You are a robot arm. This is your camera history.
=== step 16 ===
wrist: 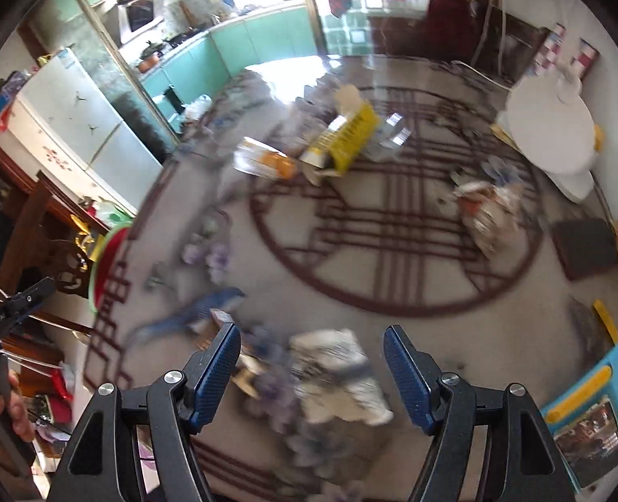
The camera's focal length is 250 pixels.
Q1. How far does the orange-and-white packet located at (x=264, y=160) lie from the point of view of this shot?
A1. 32.6 cm.

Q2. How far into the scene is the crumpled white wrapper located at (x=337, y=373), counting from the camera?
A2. 21.0 cm.

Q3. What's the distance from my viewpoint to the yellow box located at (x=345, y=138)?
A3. 28.6 cm.

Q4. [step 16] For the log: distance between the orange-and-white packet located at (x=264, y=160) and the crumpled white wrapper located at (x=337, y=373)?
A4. 27.8 cm.

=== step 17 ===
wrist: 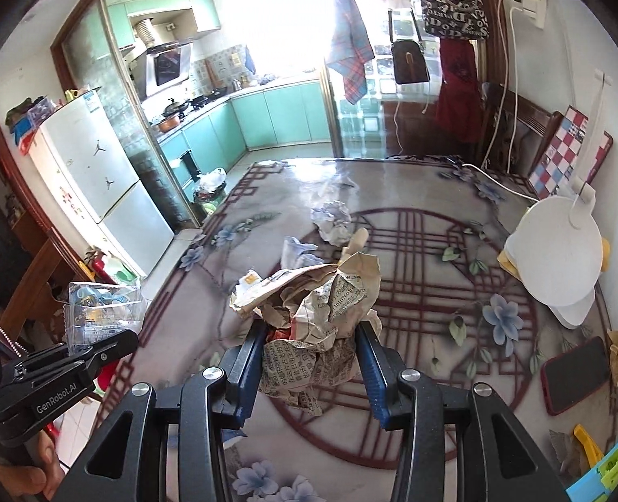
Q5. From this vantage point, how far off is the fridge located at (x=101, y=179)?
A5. 117.1 cm.

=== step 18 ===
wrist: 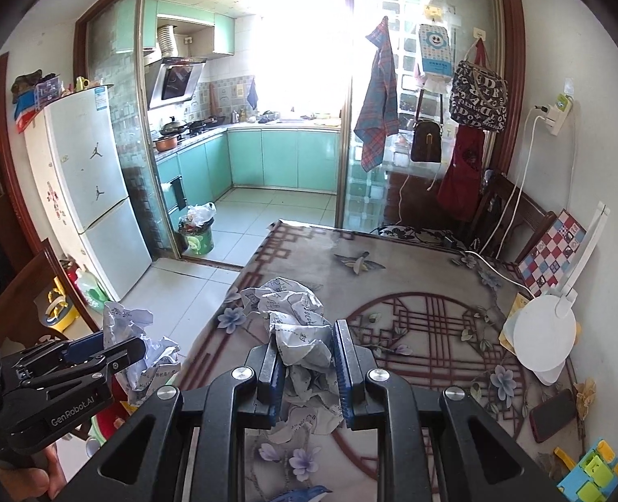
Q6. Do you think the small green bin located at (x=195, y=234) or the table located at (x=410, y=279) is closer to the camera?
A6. The table.

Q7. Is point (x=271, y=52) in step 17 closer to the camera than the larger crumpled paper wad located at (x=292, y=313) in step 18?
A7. No.

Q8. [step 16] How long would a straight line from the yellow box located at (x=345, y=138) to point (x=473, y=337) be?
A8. 26.7 cm.

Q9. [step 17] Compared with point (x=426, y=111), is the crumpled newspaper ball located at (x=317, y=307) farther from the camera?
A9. No.

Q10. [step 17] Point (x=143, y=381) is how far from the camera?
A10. 30.1 cm.

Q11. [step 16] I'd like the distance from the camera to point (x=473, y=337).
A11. 19.6 cm.

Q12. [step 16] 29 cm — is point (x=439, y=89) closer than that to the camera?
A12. No.

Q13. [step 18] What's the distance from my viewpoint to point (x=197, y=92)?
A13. 243.2 cm.

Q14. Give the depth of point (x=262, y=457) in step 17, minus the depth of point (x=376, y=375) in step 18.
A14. 13.8 cm.

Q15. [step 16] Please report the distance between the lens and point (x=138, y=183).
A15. 151.4 cm.

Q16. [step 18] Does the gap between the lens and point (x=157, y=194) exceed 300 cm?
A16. No.

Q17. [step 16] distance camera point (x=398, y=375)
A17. 8.8 cm.

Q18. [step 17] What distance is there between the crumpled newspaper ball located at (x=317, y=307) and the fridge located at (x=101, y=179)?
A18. 179.8 cm.

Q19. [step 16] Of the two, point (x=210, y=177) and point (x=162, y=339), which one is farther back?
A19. Point (x=210, y=177).

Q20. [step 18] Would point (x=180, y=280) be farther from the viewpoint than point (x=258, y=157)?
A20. No.

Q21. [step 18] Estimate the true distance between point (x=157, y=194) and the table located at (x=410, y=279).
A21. 164.9 cm.

